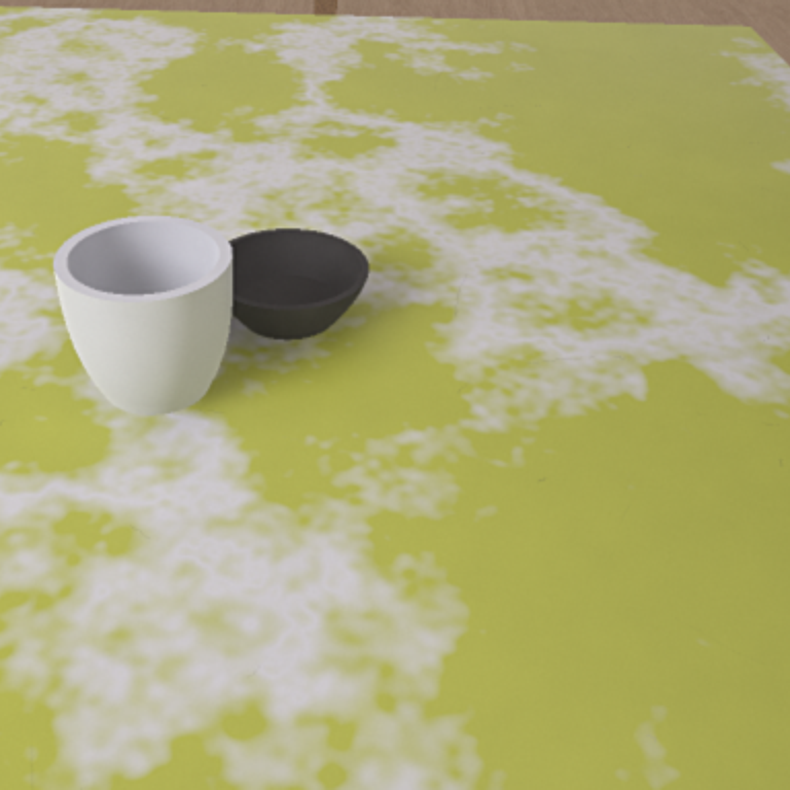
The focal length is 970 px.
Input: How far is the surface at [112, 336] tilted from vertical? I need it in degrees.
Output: 3 deg
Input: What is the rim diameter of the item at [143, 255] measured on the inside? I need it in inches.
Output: 1.9 in
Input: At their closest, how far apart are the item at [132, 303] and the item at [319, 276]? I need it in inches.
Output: 0.3 in
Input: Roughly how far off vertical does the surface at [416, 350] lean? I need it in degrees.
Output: 90 deg
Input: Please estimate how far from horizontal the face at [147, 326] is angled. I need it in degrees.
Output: 88 deg
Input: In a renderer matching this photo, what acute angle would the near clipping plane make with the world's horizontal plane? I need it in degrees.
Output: 53 deg
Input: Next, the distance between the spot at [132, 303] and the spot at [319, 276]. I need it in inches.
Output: 4.6 in
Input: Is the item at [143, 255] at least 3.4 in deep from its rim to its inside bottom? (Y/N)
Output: N
